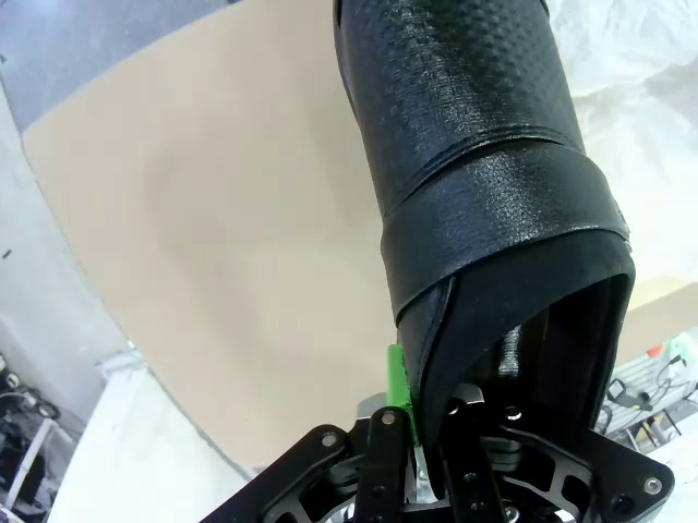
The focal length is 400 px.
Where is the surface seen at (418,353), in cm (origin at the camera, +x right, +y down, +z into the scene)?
(1.6, 2.1, 9.3)

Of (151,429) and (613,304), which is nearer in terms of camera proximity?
(613,304)

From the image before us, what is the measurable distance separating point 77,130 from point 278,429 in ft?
1.570

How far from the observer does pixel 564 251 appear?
77mm

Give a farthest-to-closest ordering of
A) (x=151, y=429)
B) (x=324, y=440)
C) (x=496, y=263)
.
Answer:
(x=151, y=429), (x=324, y=440), (x=496, y=263)

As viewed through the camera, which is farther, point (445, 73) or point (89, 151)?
point (89, 151)

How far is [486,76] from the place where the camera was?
8.8cm

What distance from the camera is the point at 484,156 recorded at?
8.6 centimetres

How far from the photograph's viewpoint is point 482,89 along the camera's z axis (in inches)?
3.47

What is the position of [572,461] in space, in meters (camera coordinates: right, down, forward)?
(0.054, 0.047, 0.078)

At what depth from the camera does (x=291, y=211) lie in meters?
0.379

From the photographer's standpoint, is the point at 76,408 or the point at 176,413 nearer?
the point at 176,413

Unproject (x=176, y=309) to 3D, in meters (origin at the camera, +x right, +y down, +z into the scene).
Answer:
(-0.204, 0.049, 0.431)

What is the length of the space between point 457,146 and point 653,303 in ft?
1.911

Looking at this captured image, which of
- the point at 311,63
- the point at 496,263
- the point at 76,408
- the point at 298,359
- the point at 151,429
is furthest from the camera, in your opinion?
the point at 76,408

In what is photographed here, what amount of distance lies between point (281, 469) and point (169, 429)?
1.854 metres

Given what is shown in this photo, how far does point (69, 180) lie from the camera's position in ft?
1.117

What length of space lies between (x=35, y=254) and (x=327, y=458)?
1873 millimetres

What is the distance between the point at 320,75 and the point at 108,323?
5.521 ft

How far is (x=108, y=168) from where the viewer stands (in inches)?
13.38

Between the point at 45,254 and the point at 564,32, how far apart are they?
1.868 meters

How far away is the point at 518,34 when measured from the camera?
90 millimetres

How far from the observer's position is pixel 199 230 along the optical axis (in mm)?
383
